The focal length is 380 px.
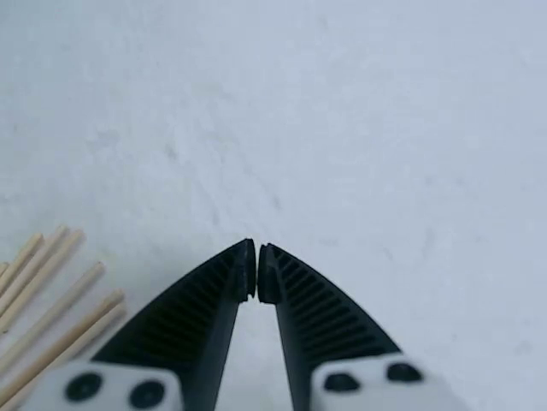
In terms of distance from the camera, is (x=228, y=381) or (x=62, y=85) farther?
(x=62, y=85)

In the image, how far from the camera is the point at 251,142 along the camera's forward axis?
229 mm

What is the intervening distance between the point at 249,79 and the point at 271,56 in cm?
2.0

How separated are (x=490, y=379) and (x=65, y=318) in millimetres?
228

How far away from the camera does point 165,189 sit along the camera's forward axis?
228 millimetres

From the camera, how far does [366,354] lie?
85mm

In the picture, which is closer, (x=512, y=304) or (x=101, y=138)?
(x=512, y=304)

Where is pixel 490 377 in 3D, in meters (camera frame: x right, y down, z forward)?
(0.103, 0.084, 0.190)

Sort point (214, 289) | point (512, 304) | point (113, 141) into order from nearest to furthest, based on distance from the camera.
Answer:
point (214, 289) < point (512, 304) < point (113, 141)

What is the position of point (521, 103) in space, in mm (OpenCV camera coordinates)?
(135, -57, 217)

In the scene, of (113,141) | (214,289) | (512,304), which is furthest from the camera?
(113,141)

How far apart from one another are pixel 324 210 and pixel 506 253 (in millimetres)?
97

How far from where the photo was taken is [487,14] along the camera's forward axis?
0.230 meters

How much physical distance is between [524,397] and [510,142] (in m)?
0.131

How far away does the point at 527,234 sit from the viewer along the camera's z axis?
0.663 ft

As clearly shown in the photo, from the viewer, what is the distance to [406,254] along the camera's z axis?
206 millimetres

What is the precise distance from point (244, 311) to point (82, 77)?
18.2 centimetres

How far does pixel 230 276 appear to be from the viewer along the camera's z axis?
0.384 ft

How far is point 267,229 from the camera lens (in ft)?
0.712

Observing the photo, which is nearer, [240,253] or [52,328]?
[240,253]

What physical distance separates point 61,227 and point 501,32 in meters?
0.283

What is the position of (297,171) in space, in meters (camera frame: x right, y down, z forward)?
(0.009, -0.020, 0.222)

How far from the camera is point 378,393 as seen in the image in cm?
7.4
